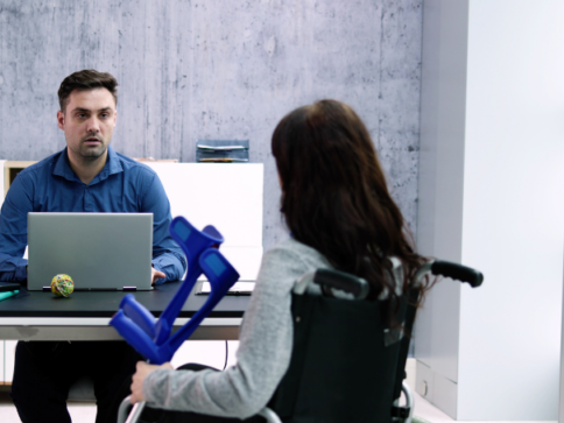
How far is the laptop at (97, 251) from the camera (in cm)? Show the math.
Endpoints: (27, 251), (152, 251)
True span ≈ 35.8 cm
Apparent span = 152 - 27 = 125 px
Focal length ≈ 860 px
Distance from the camera = focal length · true span / apparent span = 860 · 35.8 / 125 = 246.3 cm
